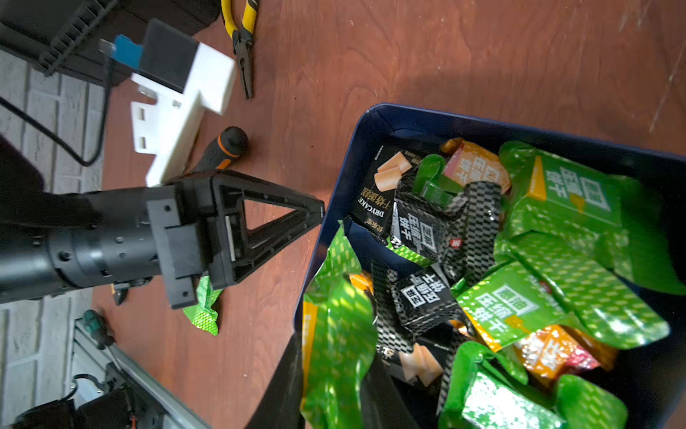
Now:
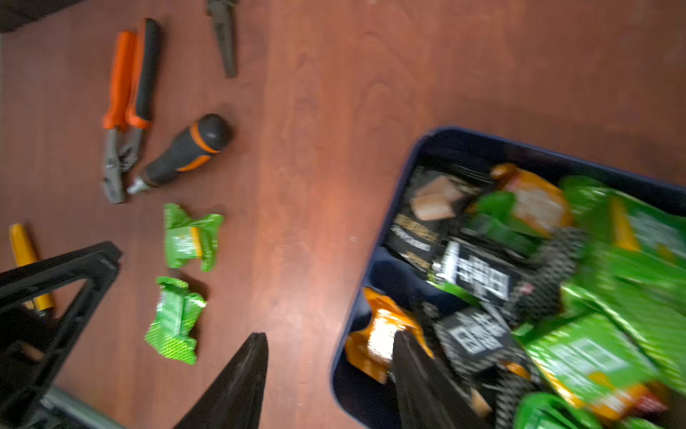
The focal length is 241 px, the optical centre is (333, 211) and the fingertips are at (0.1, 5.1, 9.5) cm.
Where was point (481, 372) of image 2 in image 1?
[427, 327]
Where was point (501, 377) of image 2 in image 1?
[454, 340]
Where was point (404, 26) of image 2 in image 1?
[376, 39]
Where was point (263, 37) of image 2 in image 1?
[272, 64]
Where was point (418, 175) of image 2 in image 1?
[381, 153]
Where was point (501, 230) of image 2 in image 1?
[435, 191]
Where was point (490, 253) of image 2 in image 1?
[419, 208]
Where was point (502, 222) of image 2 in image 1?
[435, 184]
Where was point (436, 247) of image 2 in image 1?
[389, 212]
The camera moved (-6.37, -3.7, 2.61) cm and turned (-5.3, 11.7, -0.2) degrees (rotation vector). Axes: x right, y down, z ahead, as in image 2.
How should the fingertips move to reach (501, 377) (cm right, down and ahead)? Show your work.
Same point in image 1: (454, 340)
Lens distortion: small
Corrected for the turn = (454, 340) rotated by (5.3, -11.7, 0.2) degrees = (393, 305)
Parallax in x = 393 - 501 = -108 px
Pixels from centre = 393 - 333 = 60 px
Depth = (focal length * move right - pixels from centre * move ahead) / parallax = (241 * (-6.37) - 60 * 2.61) / (-108) = (-1535.17 - 156.6) / (-108) = -1691.77 / (-108) = 15.7 cm
Right of the camera ≈ 11.1 cm
Down from the camera ≈ 10.2 cm
Offset = (right, down, depth) - fingertips = (11.1, 10.2, 15.7) - (0.1, 5.1, 9.5) = (11.0, 5.1, 6.2) cm
Would closing now pinch that exact spot? no
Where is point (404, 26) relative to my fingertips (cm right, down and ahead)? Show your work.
Same point in image 1: (376, 39)
Lens distortion: small
Corrected for the turn = (376, 39) rotated by (5.3, -11.7, 0.2) degrees = (328, 6)
Parallax in x = 328 - 404 = -76 px
Pixels from centre = 328 - 333 = -5 px
Depth = (focal length * move right - pixels from centre * move ahead) / parallax = (241 * (-6.37) - (-5) * 2.61) / (-76) = (-1535.17 - (-13.05)) / (-76) = -1522.12 / (-76) = 20.0 cm
Right of the camera ≈ 6.0 cm
Down from the camera ≈ -14.3 cm
Offset = (right, down, depth) - fingertips = (6.0, -14.3, 20.0) - (0.1, 5.1, 9.5) = (5.9, -19.4, 10.5) cm
Would closing now pinch that exact spot? no
